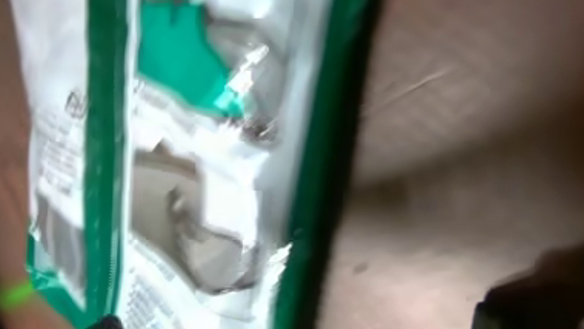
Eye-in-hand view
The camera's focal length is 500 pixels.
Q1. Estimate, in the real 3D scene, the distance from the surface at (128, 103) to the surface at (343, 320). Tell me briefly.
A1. Around 76 millimeters, point to point.

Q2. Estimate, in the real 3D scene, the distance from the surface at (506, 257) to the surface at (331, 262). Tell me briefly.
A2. Around 41 millimeters, point to point.

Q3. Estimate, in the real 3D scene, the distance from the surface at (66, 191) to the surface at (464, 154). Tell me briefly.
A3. Around 130 millimeters, point to point.

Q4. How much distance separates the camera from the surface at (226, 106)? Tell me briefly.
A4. Somewhere near 102 millimeters.

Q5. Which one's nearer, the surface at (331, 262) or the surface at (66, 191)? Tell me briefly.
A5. The surface at (331, 262) is closer to the camera.

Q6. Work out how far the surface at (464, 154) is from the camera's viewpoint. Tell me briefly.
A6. I'd say 89 millimeters.

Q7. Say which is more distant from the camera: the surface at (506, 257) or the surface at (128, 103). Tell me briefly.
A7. The surface at (128, 103) is further away.

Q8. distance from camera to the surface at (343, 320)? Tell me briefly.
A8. It's 119 millimeters away.

